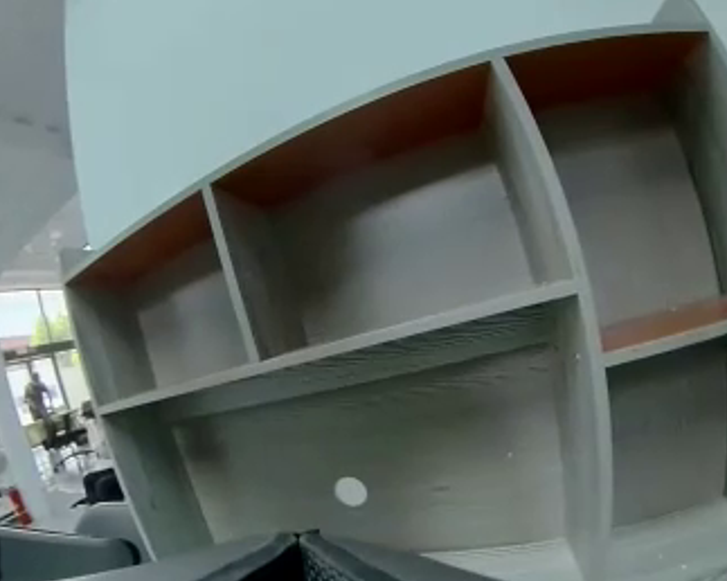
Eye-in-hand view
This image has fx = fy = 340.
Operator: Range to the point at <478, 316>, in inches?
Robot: The camera is 11.3 in from the point at <478, 316>.
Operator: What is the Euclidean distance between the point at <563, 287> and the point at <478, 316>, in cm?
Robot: ~7.6 cm
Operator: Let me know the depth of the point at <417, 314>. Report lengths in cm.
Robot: Somewhere near 43.3 cm.
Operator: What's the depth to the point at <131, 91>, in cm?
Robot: Depth: 54.4 cm.
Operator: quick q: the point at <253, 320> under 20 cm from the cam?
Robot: no
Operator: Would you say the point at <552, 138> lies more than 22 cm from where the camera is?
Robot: yes
